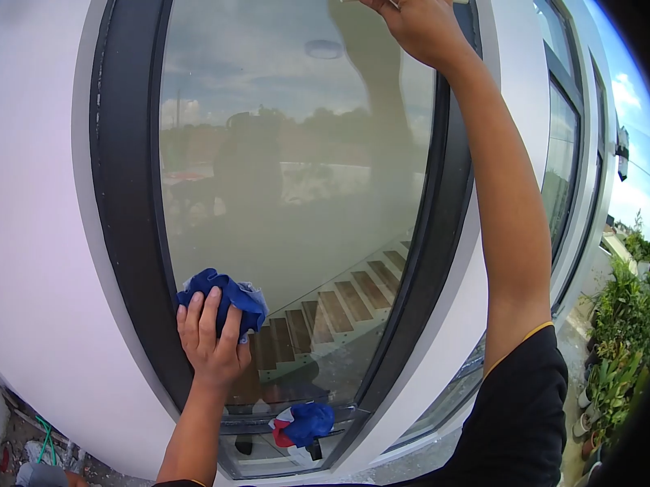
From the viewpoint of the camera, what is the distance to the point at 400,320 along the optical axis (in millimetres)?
397

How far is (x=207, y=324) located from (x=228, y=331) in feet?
0.09

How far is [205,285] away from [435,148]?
343 millimetres

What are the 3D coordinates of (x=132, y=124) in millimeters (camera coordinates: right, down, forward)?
(-182, -118, 168)

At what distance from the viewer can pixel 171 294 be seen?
0.27 meters

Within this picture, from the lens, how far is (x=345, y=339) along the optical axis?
118.91 inches

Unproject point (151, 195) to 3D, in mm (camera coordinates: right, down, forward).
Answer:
(-176, -50, 208)

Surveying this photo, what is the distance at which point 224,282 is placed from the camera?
263 millimetres

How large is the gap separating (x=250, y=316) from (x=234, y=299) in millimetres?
41

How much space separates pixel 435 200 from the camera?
0.32m

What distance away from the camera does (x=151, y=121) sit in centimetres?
18.0

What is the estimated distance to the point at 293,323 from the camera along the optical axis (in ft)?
11.37

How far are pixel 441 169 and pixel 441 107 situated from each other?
0.09 m

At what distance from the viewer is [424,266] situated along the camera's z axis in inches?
13.97

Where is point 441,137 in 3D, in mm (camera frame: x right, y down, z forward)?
(157, -136, 282)

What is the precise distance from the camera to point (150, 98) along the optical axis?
16.8 cm
